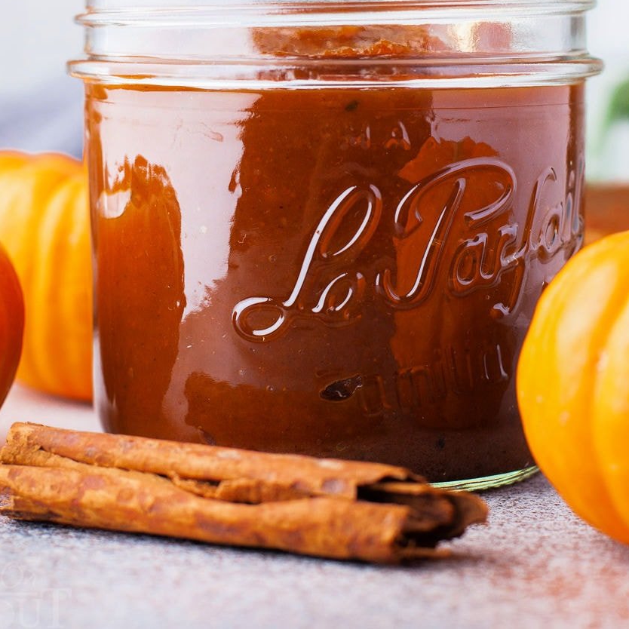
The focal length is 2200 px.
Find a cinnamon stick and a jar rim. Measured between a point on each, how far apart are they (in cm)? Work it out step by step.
Cinnamon stick: pixel (228, 497), depth ≈ 34.7 cm
Jar rim: pixel (335, 23), depth ≈ 37.5 cm
Difference in the image plane ≈ 7.7 cm
Depth difference = 37.5 − 34.7 = 2.8 cm
Distance = √(difference in the image plane² + depth difference²) = √(7.7² + 2.8²) = 8.2 cm
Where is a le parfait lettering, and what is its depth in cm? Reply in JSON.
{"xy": [420, 248], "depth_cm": 36.7}
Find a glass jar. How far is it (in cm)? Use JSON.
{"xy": [332, 199], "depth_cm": 36.4}
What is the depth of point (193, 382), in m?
0.374
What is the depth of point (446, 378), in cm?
37.2
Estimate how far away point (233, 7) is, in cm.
37.9
